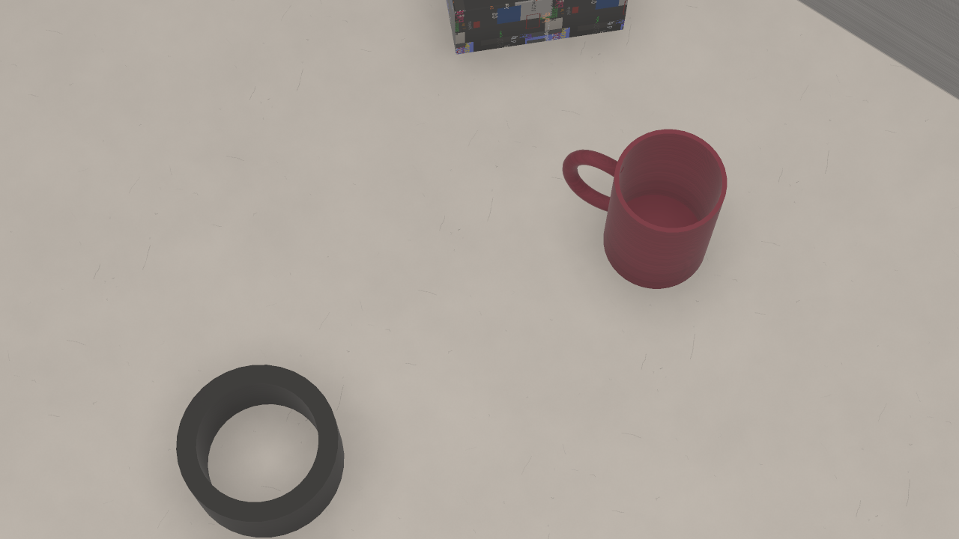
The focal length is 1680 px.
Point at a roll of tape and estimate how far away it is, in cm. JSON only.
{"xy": [232, 401], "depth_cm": 107.3}
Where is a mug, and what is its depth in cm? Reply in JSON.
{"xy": [661, 196], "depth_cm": 114.7}
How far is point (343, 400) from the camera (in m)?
1.101
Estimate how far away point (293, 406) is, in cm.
108.9
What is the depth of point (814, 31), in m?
1.196
